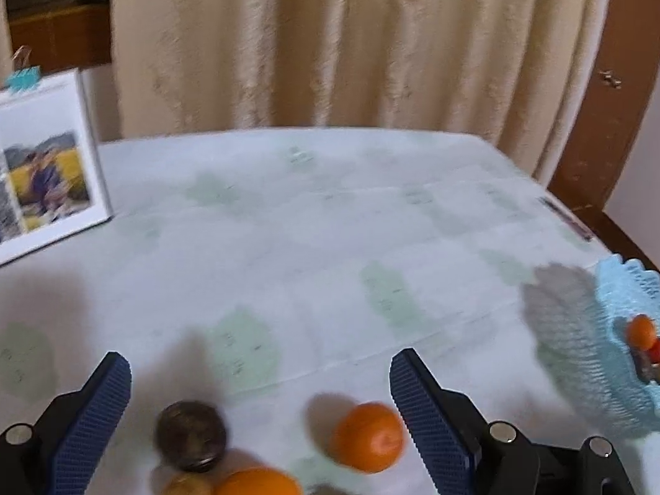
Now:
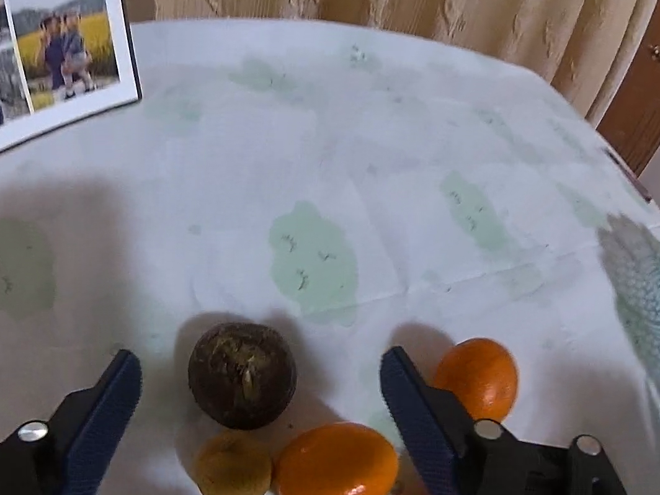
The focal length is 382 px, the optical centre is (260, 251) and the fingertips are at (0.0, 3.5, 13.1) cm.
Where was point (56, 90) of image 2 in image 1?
[43, 214]
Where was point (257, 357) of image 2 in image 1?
[201, 422]
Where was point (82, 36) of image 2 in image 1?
[60, 168]
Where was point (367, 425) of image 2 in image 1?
[285, 468]
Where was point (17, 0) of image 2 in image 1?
[6, 139]
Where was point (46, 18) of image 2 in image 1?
[30, 155]
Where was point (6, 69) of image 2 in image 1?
[1, 197]
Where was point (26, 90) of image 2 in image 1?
[19, 215]
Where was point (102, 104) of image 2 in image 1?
[79, 225]
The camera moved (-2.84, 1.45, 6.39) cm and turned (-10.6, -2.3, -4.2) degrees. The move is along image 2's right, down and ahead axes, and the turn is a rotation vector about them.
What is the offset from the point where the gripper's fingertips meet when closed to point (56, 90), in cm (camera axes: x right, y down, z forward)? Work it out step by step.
In image 1: (43, 214)
Lens distortion: too large to triangulate
Depth by eye ≈ 22.4 cm
Right of the camera ≈ -14.3 cm
Down from the camera ≈ -11.4 cm
From the fingertips = (right, down, depth) − fingertips = (-14.3, -11.4, 22.4) − (0.0, 3.5, 13.1) = (-14.3, -14.9, 9.3) cm
Would the fingertips close on that exact spot? no
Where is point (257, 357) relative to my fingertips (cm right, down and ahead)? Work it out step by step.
In image 1: (201, 422)
Lens distortion: too large to triangulate
Depth by eye ≈ 13.1 cm
Right of the camera = (x − centre x) × depth ÷ focal length = (257 − 260) × 13.1 ÷ 382 = -0.1 cm
Down from the camera = (y − centre y) × depth ÷ focal length = (357 − 251) × 13.1 ÷ 382 = 3.6 cm
From the fingertips = (right, down, depth) − fingertips = (-0.1, 3.6, 13.1) − (0.0, 3.5, 13.1) = (-0.1, 0.1, 0.0) cm
Would the fingertips close on that exact spot? yes
